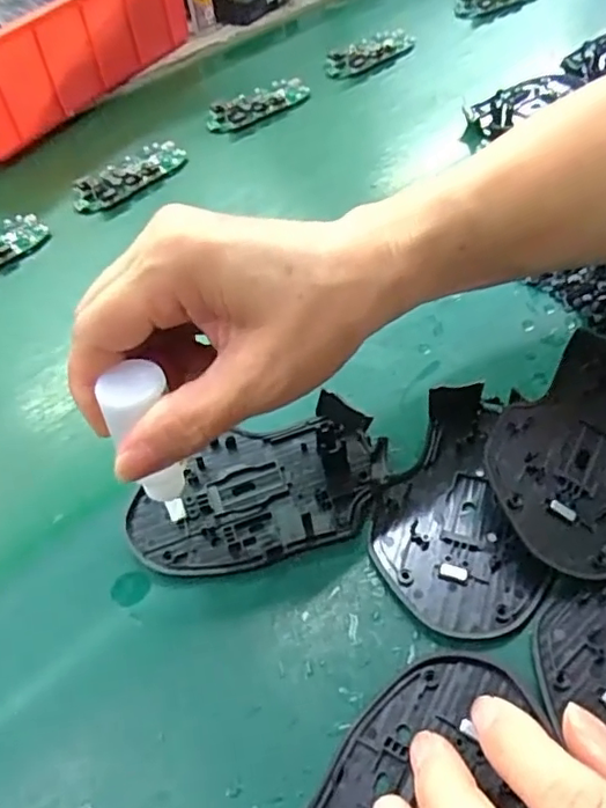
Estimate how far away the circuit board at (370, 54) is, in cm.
60.8
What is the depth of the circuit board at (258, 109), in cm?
55.9
